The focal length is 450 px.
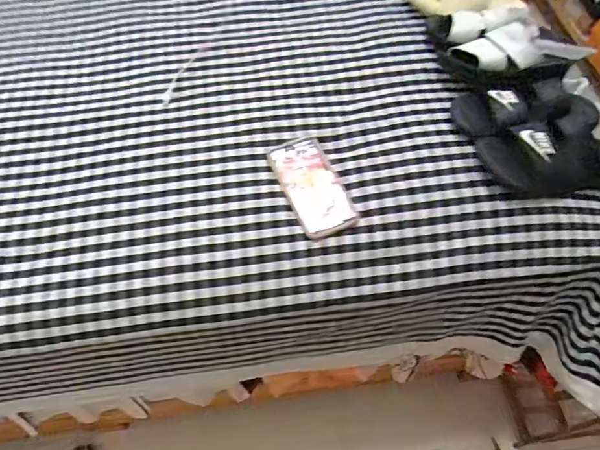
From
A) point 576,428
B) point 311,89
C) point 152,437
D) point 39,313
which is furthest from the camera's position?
point 152,437

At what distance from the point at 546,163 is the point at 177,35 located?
0.672 meters

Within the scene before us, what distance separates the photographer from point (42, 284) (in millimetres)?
619

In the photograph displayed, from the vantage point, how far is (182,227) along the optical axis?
0.643m

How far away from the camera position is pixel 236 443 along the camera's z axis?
1.095 meters

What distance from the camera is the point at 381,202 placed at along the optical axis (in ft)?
2.134

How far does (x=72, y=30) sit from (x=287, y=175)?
0.566 m

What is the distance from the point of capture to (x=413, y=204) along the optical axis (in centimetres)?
64.6

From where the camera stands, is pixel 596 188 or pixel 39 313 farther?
pixel 596 188

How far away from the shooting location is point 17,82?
0.803 metres

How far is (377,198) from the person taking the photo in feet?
2.145

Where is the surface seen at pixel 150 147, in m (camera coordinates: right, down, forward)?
(-0.237, -0.123, 0.712)

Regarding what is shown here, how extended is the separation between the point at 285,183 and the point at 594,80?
1754mm

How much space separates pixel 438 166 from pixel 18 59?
0.783 m

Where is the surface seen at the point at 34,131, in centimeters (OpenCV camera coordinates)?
(-43.8, -15.3, 74.0)

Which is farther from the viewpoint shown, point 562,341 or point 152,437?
point 152,437

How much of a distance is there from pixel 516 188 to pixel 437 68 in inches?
10.05

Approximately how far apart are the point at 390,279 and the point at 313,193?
0.543ft

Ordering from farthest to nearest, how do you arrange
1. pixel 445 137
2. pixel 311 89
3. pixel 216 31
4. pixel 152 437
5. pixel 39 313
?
pixel 152 437 → pixel 216 31 → pixel 311 89 → pixel 445 137 → pixel 39 313

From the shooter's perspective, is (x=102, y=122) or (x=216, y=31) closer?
(x=102, y=122)

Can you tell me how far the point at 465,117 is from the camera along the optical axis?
685 mm

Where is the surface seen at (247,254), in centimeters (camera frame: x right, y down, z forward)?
(-7.4, 4.1, 63.1)

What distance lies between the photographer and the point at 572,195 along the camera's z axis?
0.678 meters
